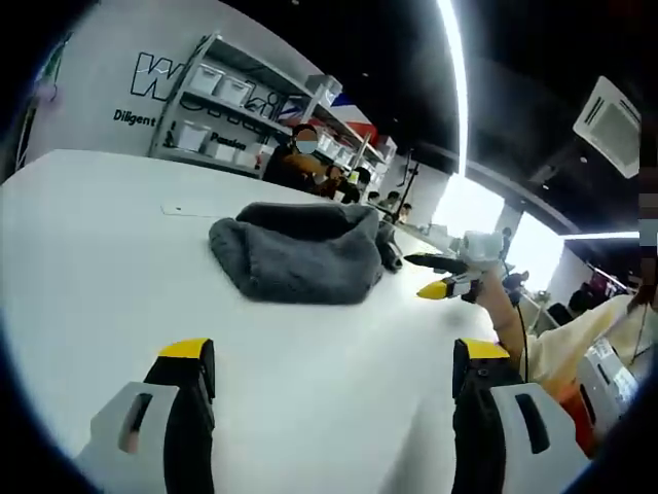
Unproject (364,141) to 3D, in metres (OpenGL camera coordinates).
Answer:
(0.558, 1.855, -3.504)

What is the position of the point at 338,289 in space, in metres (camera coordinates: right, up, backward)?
(0.007, -0.050, -0.254)

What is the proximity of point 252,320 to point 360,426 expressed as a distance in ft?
0.393

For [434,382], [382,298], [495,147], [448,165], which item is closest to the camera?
[434,382]

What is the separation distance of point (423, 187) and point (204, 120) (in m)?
5.804

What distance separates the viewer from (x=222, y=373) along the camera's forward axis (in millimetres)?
108

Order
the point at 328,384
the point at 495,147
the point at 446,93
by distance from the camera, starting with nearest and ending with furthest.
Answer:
the point at 328,384, the point at 446,93, the point at 495,147

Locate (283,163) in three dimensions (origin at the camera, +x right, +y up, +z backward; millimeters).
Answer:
(-375, 635, -1541)

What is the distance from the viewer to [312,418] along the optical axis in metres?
0.104

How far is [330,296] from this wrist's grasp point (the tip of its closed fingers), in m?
0.121

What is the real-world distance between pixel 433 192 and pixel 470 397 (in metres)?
6.563

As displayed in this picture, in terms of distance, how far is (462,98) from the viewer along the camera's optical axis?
1847mm

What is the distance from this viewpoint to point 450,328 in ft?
1.025

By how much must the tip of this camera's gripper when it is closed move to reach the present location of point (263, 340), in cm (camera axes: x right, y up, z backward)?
(-5.1, -2.2, -2.9)

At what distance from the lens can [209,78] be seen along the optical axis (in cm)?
122.1

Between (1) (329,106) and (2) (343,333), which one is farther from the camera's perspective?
(1) (329,106)

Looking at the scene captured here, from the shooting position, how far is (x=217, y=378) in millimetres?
102

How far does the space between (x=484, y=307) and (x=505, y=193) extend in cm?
620.0

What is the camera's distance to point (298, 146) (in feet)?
5.721

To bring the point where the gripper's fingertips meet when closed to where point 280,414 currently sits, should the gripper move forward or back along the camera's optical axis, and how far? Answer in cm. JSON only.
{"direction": "back", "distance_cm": 2.5}

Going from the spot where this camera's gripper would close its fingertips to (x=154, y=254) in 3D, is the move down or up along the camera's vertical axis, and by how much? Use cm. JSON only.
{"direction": "up", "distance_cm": 4.2}

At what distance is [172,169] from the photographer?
0.533 m

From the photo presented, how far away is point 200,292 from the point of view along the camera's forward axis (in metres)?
0.165

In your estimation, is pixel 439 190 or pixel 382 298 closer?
pixel 382 298

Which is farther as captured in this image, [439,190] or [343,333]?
[439,190]

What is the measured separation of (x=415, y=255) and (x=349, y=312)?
260 mm

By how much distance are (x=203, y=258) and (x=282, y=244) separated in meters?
0.109
